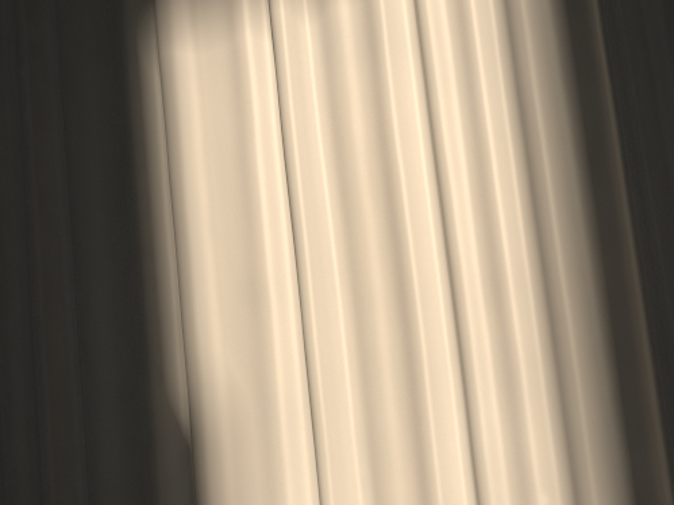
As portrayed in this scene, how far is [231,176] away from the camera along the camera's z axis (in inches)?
209

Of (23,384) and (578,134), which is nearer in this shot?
(578,134)

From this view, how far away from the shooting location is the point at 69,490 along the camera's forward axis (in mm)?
5302

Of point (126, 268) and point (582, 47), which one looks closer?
point (582, 47)

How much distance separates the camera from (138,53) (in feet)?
18.6

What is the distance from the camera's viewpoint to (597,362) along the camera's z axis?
438 cm

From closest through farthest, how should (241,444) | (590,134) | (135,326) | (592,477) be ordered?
(592,477)
(590,134)
(241,444)
(135,326)

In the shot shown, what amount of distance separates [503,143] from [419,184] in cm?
38

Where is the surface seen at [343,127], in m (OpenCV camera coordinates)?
(0.03, -0.51, 5.09)

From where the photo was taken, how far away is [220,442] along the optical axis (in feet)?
16.3

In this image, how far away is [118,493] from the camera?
5145 mm

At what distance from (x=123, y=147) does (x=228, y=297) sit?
91 centimetres

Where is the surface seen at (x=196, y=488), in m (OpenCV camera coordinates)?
(-0.59, 0.98, 4.93)

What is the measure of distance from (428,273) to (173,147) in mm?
1344

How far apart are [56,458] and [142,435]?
18.1 inches

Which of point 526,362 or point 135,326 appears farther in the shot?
point 135,326

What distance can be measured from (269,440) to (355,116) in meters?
1.39

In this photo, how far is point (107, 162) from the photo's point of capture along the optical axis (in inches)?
221

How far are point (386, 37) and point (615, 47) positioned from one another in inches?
38.8

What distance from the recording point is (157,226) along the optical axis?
543 centimetres

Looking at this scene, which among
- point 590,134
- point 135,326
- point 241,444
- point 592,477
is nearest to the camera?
point 592,477

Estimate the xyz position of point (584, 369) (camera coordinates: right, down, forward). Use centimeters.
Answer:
(92, 43, 436)

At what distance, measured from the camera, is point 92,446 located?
521 centimetres
